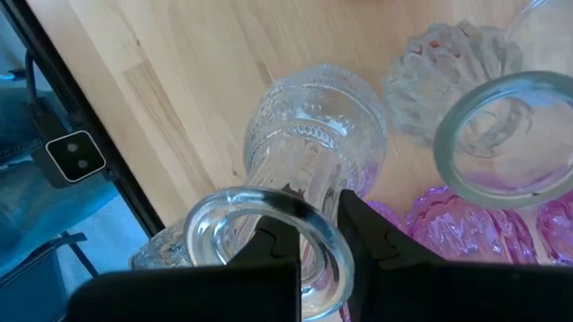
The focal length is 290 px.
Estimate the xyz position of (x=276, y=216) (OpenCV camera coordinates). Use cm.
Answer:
(-0.3, 1.6, 8.5)

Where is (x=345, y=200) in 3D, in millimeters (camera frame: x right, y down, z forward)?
(19, 13, 94)

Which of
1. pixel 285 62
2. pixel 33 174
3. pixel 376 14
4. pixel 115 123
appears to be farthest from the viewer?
pixel 33 174

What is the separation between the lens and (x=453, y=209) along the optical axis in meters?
0.186

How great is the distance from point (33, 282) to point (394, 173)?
8.031ft

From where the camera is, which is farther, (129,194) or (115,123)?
(129,194)

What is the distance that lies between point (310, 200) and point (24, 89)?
33.0 cm

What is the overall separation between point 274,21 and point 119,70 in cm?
17.7

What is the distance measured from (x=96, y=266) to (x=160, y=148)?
204.4cm

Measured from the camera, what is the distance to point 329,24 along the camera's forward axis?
0.577 ft

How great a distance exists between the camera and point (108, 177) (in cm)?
32.8

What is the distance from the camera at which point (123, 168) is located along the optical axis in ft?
1.085

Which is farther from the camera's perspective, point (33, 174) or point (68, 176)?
point (33, 174)

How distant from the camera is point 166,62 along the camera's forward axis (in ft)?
0.847

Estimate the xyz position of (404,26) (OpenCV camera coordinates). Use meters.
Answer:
(0.067, -0.076, 0.166)

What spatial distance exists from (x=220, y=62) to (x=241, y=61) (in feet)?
0.062

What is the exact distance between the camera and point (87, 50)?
276 mm

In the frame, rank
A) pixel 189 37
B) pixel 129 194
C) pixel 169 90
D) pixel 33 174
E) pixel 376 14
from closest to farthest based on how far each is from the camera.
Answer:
pixel 376 14, pixel 189 37, pixel 169 90, pixel 129 194, pixel 33 174

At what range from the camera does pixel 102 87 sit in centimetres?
28.9

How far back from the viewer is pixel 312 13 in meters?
0.175

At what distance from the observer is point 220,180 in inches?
11.72

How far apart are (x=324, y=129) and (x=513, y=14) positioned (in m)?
0.123

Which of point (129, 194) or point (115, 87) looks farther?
point (129, 194)
